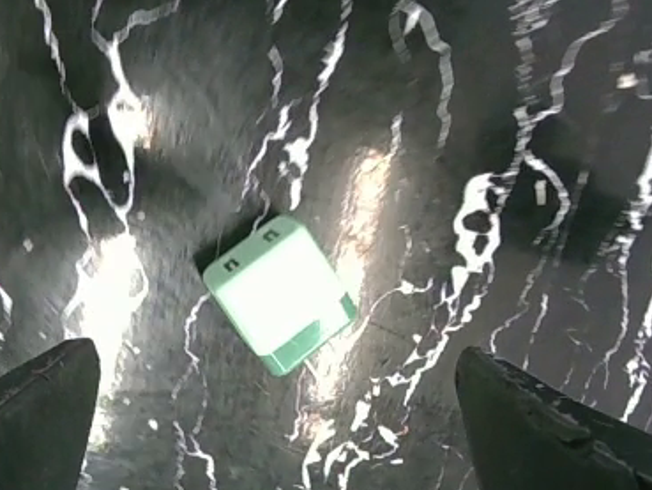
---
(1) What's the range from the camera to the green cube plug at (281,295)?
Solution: approximately 24.5 cm
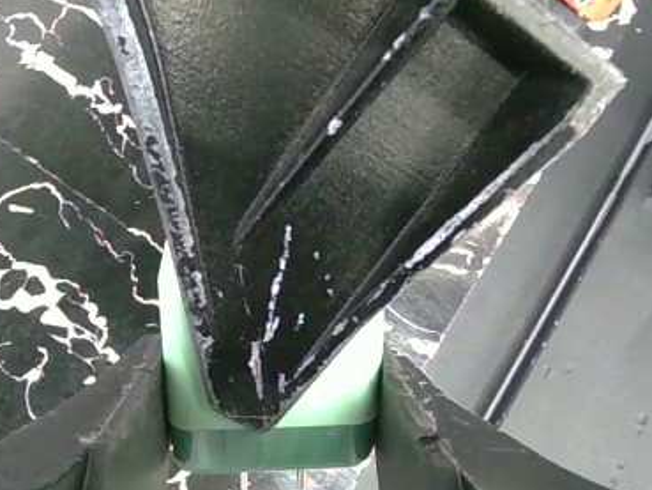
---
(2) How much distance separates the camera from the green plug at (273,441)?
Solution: approximately 12.4 cm
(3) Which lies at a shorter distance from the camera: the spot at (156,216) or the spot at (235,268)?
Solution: the spot at (235,268)
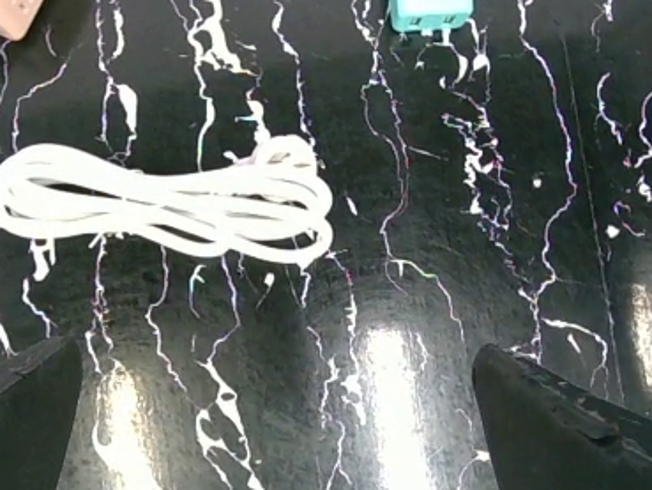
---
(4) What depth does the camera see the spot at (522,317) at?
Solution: approximately 37.6 cm
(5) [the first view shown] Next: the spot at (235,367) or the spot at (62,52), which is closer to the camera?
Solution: the spot at (62,52)
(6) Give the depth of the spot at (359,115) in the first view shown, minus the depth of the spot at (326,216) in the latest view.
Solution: -10.3 cm
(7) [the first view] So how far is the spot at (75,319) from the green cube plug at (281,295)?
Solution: approximately 7.5 cm
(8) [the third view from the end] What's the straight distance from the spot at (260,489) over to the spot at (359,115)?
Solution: approximately 16.3 cm
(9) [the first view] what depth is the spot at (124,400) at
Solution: approximately 25.7 cm
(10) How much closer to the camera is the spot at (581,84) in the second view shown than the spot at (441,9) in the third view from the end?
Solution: 19.0 cm
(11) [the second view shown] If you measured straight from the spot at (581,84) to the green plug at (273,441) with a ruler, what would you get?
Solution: approximately 7.9 cm
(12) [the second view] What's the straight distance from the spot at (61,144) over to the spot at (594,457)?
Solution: approximately 29.4 cm
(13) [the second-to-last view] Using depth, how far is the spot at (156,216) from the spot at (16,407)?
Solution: approximately 10.7 cm
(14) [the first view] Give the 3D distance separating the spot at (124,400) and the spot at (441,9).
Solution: approximately 19.5 cm
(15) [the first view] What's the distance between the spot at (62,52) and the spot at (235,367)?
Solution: approximately 13.3 cm
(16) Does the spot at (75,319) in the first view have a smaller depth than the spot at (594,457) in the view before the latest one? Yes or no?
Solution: yes
